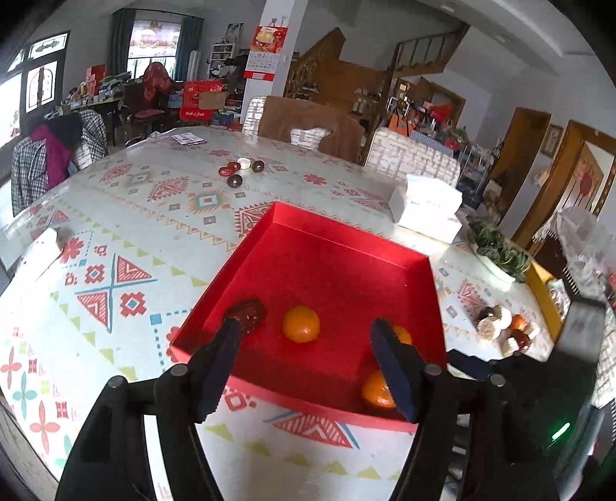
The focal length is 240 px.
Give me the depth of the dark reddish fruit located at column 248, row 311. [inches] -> 7.7 inches
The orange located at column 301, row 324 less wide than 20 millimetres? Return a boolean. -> false
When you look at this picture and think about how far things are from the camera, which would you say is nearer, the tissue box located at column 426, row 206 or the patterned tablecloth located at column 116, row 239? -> the patterned tablecloth
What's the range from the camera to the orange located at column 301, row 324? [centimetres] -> 19.6 centimetres
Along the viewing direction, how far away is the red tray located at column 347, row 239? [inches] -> 12.7 inches
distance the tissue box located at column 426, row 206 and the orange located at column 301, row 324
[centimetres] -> 33.7 centimetres
